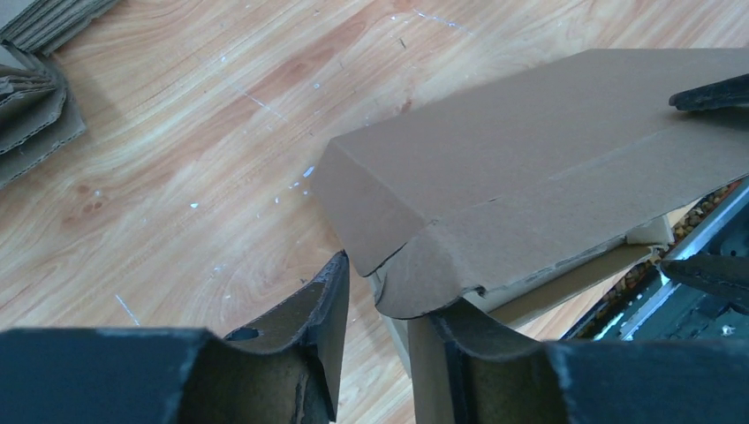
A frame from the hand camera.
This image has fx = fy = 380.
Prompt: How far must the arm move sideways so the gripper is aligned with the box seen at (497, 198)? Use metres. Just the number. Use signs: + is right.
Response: +0.036

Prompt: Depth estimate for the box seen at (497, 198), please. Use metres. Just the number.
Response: 0.115

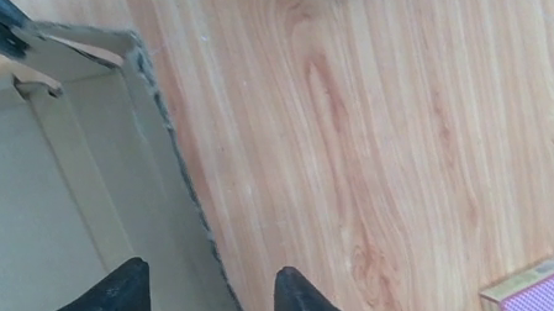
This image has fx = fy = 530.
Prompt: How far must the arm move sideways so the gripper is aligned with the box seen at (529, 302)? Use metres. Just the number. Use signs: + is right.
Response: +0.221

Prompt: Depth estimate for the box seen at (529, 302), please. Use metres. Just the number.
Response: 0.380

